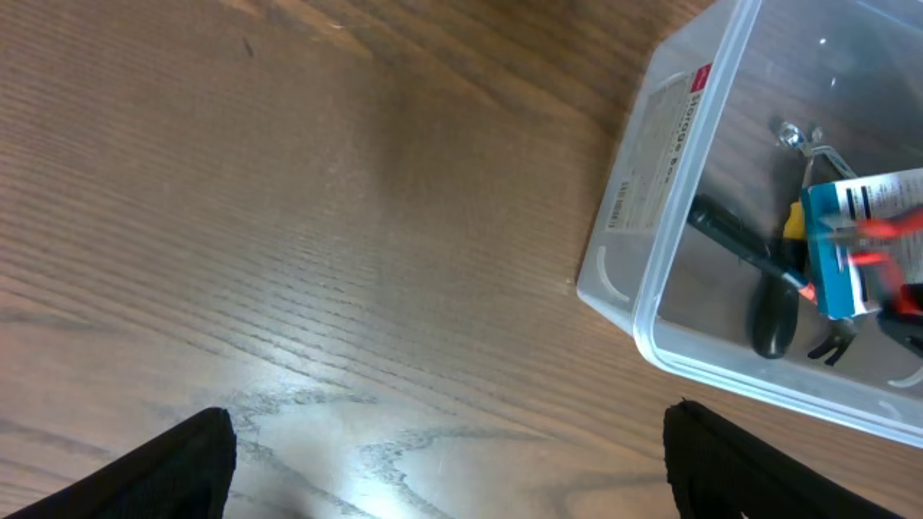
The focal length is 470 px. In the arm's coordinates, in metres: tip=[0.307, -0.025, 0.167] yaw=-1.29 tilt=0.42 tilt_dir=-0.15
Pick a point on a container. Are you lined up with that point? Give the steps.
Container: pixel (809, 64)
Going straight down, the gripper lands at: (407, 293)
Gap right in the image ~ 0.255 m
Gap up in the image ~ 0.146 m
Image right, in the arm's axes = (cos(yaw), sin(yaw)) = (cos(-1.29), sin(-1.29)) = (0.277, -0.961)
Image up, in the arm's axes = (-sin(yaw), cos(yaw)) = (0.961, 0.277)
Move = gap right * image right + gap up * image up = 0.255 * (0.277, -0.961) + 0.146 * (0.961, 0.277) = (0.211, -0.205) m
Goal = tip + move = (0.307, -0.025) + (0.211, -0.205) = (0.518, -0.230) m
Distance to move = sqrt(0.211**2 + (-0.205)**2) = 0.294 m
Lined up (within 0.02 m)? 0.294 >= 0.02, so no
